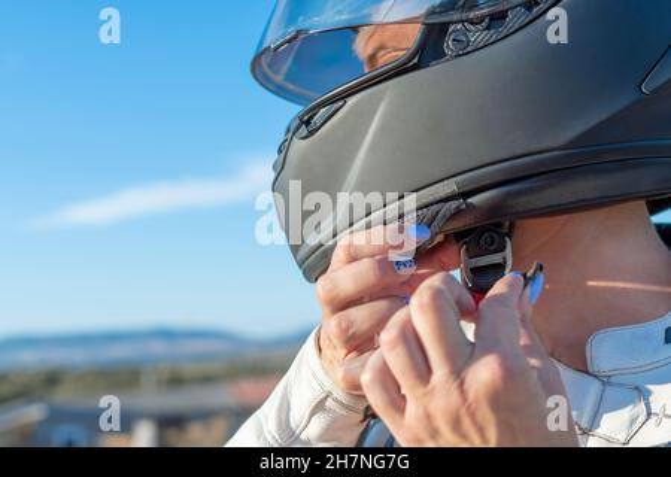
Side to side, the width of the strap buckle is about 0.027 metres.
